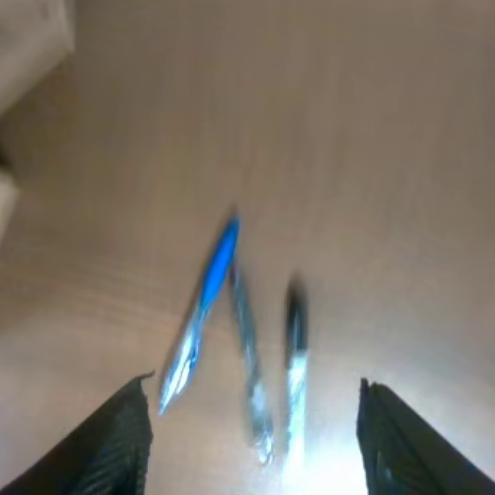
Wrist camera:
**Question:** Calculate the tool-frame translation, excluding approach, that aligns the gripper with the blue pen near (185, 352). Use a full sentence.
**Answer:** It's 5 centimetres to the left and 15 centimetres down in the gripper's frame.

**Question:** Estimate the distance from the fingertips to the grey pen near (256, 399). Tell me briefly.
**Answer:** Roughly 26 centimetres.

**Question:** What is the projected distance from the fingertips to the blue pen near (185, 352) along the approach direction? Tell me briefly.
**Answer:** About 20 centimetres.

